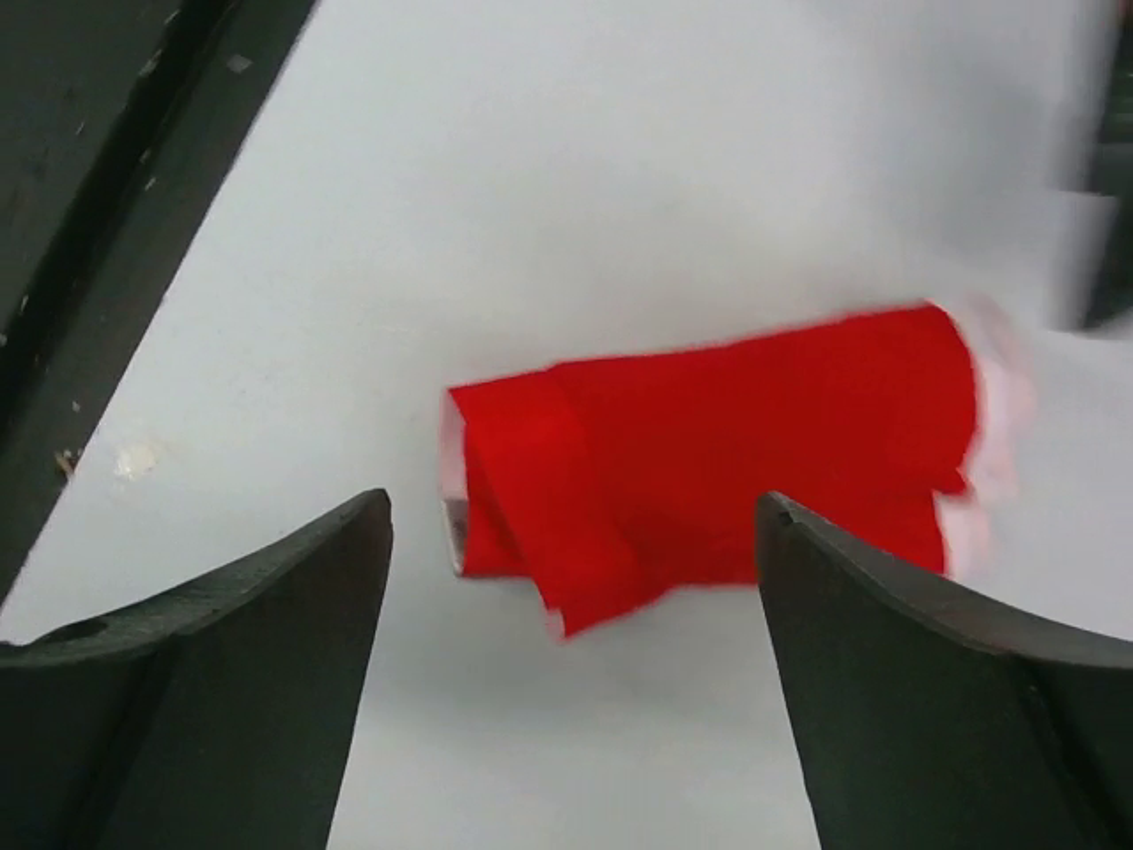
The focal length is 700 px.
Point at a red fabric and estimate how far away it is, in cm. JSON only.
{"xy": [620, 470], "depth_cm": 24.1}
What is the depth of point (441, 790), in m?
0.26
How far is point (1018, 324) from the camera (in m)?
0.32
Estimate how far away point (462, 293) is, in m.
0.26
